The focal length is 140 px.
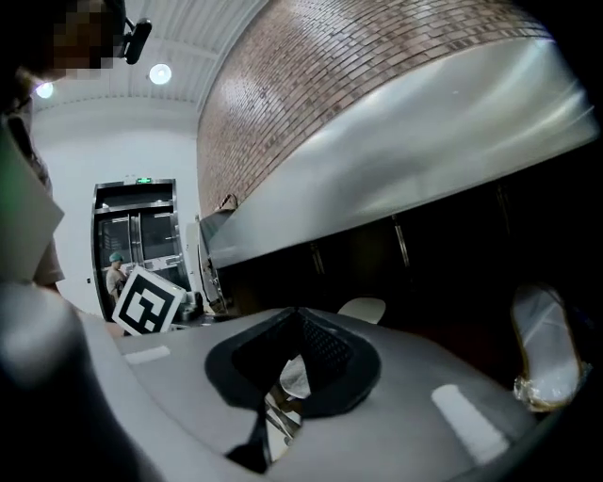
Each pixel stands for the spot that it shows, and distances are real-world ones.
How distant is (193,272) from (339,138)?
2612mm

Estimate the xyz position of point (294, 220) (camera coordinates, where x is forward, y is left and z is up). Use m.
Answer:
(0.126, 0.003, 0.015)

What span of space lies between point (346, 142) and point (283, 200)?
0.243 ft

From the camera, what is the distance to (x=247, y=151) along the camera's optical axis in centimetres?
115.7

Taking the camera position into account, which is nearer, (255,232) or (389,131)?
(389,131)

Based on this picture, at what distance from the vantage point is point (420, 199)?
0.059 m

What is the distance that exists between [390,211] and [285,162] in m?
0.101

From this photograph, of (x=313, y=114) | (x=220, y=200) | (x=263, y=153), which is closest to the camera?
(x=313, y=114)

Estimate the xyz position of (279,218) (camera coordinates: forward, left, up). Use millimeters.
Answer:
(139, 18, 18)

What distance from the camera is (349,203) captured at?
0.088 meters

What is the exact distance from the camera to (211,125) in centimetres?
200.0

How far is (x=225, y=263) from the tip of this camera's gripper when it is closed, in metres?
0.222

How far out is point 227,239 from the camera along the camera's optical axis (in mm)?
248

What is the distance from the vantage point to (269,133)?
913 mm

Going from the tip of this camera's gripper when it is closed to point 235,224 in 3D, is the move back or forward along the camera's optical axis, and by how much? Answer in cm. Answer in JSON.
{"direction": "forward", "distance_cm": 11.0}

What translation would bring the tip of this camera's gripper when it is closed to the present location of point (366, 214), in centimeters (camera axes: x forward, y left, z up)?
(-2.6, -4.9, 6.7)

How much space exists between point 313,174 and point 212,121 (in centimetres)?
322.6

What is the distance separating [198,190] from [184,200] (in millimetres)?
423

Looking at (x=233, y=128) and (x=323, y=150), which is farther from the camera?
(x=233, y=128)

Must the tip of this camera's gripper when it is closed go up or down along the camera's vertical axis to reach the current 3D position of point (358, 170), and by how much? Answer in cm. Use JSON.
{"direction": "up", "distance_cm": 9.4}

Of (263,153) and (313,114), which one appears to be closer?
(313,114)

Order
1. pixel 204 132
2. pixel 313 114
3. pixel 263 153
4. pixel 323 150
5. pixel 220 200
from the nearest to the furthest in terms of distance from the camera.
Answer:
pixel 323 150
pixel 313 114
pixel 263 153
pixel 220 200
pixel 204 132

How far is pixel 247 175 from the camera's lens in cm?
119.1

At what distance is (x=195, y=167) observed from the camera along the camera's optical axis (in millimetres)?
3026

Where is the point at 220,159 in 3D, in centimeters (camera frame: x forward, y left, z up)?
(166.5, 104.5, 106.1)

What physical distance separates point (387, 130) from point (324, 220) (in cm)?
7.3

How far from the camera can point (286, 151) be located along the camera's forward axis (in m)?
0.823
